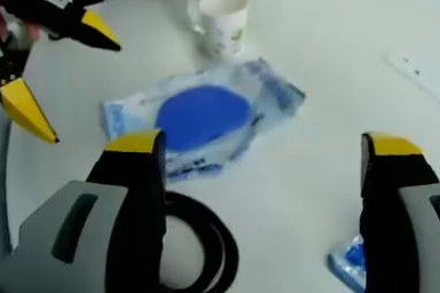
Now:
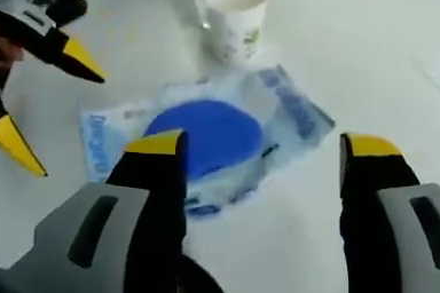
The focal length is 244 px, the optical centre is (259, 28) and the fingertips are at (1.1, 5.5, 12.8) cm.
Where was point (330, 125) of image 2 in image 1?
[302, 97]
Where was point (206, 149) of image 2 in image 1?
[207, 122]
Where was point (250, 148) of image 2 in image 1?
[242, 119]
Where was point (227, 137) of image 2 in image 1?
[223, 113]
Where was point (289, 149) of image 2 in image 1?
[272, 118]
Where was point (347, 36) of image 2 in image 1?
[319, 32]
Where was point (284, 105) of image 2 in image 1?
[266, 87]
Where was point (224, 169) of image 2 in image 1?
[223, 136]
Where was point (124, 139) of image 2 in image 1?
[140, 123]
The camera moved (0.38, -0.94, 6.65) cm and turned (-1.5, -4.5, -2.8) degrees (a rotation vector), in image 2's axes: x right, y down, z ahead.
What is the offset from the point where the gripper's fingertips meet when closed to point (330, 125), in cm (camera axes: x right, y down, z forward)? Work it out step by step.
In image 1: (302, 97)
Lens distortion: too large to triangulate
Depth ~ 18.8 cm
Right of the camera ~ 5.9 cm
Down from the camera ~ 8.2 cm
From the fingertips = (right, down, depth) - fingertips = (5.9, 8.2, 18.8) - (1.1, 5.5, 12.8) = (4.8, 2.7, 6.0) cm
Between the fingers? no
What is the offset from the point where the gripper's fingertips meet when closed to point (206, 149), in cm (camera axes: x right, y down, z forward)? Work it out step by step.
In image 1: (207, 122)
Lens distortion: too large to triangulate
Depth ~ 18.0 cm
Right of the camera ~ -4.4 cm
Down from the camera ~ 10.0 cm
From the fingertips = (right, down, depth) - fingertips = (-4.4, 10.0, 18.0) - (1.1, 5.5, 12.8) = (-5.5, 4.5, 5.2) cm
Between the fingers? no
